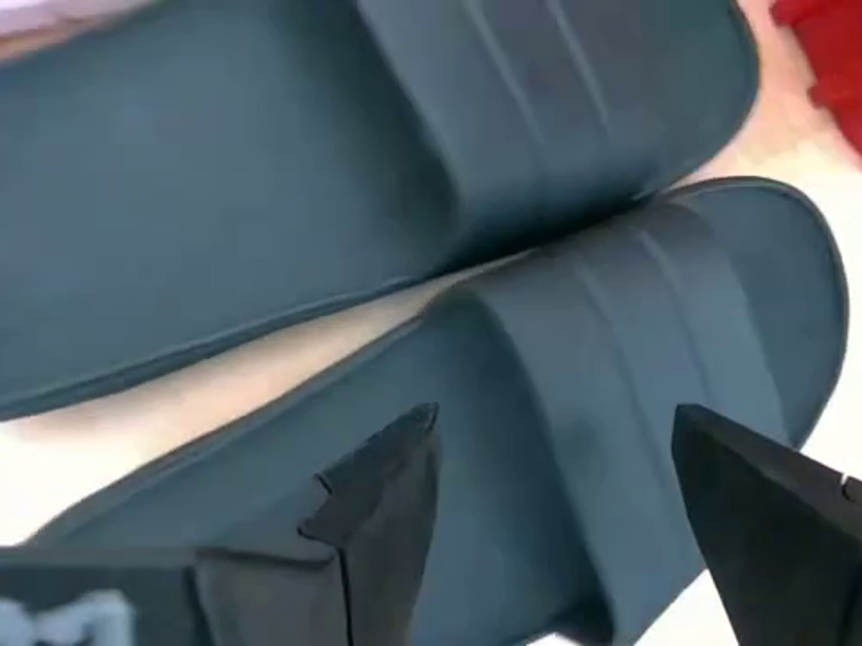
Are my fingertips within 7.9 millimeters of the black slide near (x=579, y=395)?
No
